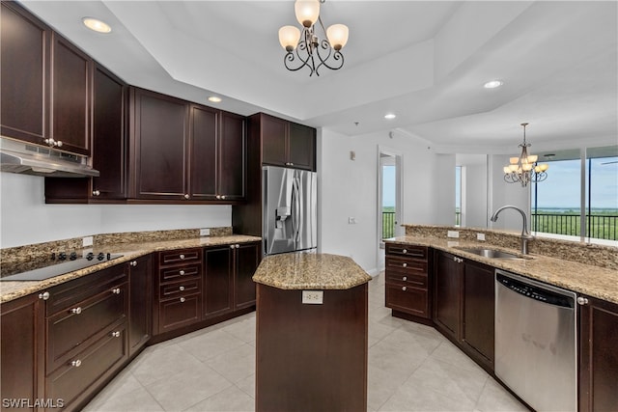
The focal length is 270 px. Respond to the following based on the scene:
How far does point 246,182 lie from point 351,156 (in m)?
1.86

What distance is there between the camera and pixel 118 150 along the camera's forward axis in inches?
101

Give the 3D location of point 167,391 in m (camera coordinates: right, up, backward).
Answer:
(-1.02, -1.34, -1.98)

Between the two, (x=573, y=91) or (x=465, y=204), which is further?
(x=465, y=204)

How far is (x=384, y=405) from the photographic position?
1.85 m

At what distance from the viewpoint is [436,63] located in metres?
2.44

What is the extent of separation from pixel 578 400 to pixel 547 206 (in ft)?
23.4

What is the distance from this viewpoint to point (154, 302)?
102 inches

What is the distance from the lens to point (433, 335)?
285 centimetres

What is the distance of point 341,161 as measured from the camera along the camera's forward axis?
4355 millimetres

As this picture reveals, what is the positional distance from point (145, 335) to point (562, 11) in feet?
12.5

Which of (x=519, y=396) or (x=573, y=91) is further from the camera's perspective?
(x=573, y=91)

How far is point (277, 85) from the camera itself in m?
3.34

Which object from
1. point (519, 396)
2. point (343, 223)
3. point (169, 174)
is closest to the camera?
point (519, 396)

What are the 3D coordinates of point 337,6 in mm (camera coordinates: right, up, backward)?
(220, 1547, -2123)

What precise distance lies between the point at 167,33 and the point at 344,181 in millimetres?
2912

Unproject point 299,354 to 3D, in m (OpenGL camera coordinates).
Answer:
(-0.05, -0.85, -1.57)

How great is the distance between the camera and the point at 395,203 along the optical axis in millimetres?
5660

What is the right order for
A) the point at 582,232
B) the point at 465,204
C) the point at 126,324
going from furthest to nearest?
the point at 465,204, the point at 582,232, the point at 126,324

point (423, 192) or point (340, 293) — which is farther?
point (423, 192)

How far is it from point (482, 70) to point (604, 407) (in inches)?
90.1

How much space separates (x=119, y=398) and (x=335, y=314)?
5.45 ft

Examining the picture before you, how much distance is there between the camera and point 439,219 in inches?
275
